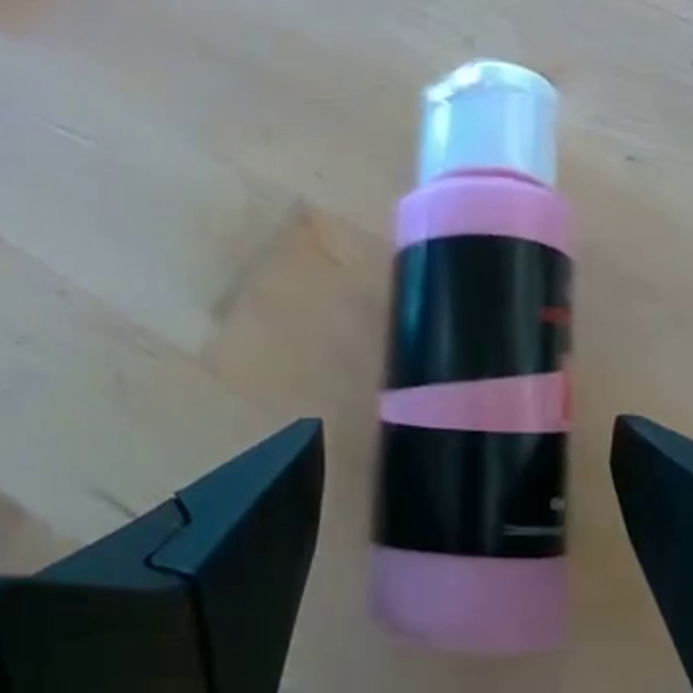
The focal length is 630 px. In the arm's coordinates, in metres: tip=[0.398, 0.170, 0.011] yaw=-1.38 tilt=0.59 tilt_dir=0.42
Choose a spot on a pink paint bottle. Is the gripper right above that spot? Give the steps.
Pink paint bottle: pixel (468, 557)
Spot straight below the gripper: (484, 446)
Offset right in the picture ≈ -0.002 m
Offset up in the picture ≈ -0.017 m
Picture right, in the arm's axes = (cos(yaw), sin(yaw)) = (cos(-1.38), sin(-1.38)) = (0.190, -0.982)
Picture up, in the arm's axes = (-sin(yaw), cos(yaw)) = (0.982, 0.190)
Move = offset right × picture right + offset up × picture up = -0.002 × (0.190, -0.982) + (-0.017) × (0.982, 0.190) = (-0.017, -0.001) m
Target = tip + move = (0.398, 0.170) + (-0.017, -0.001) = (0.381, 0.169) m
Distance to move = √((-0.017)² + (-0.001)²) = 0.017 m
Lined up (within 0.02 m)? 0.017 < 0.02, so yes
